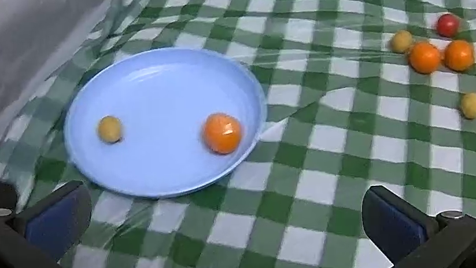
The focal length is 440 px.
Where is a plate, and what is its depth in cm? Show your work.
Location: (161, 93)
Edge pixels: (68, 155), (262, 90)
Size in the image = √((262 − 68)² + (155 − 90)²) = 205 px
Real size ≈ 19.9 cm
Distance from the camera = focal length × real size / size in the image = 440 × 19.9 / 205 = 42.7 cm
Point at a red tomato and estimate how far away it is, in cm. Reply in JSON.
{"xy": [447, 25], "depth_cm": 49.3}
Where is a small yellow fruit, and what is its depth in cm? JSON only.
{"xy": [469, 103], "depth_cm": 40.5}
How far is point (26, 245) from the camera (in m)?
0.074
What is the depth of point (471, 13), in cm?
52.2
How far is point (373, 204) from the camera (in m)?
0.122
